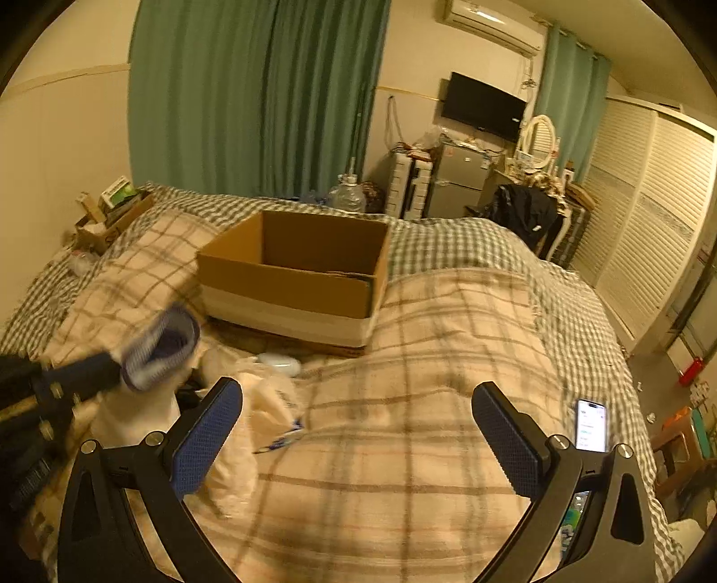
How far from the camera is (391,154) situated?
82.13 inches

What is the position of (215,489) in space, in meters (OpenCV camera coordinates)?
(-0.092, 0.121, 0.130)

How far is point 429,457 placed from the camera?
0.16m

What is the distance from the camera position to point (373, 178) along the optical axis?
7.368ft

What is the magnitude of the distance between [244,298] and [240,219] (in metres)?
0.28

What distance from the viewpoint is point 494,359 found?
0.852ft

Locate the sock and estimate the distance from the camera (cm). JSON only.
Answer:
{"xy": [157, 347], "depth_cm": 11.4}

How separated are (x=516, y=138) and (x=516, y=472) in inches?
105.38

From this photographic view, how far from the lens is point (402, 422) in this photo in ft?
0.68

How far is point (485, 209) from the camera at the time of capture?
4.673 feet

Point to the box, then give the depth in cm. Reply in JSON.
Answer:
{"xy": [291, 273], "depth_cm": 27.1}

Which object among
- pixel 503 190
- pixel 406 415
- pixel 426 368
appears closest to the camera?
pixel 406 415

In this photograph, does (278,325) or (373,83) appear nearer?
(278,325)

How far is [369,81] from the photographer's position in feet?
5.68

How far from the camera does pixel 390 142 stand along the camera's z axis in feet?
6.68

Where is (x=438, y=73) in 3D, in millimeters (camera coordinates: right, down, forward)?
(653, -1849, 1614)

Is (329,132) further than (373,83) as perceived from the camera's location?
Yes

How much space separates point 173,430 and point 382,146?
7.946 feet

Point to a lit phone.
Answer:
(591, 425)

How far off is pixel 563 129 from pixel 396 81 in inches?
63.74
